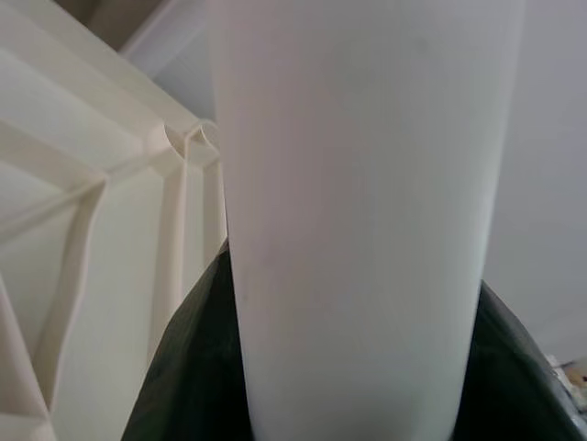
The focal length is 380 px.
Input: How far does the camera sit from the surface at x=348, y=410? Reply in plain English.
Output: Around 55 mm.
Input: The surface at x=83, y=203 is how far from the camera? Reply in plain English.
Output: About 270 mm from the camera.
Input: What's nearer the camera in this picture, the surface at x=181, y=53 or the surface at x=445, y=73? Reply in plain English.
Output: The surface at x=445, y=73 is nearer.
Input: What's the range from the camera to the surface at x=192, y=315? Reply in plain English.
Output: Roughly 62 mm.
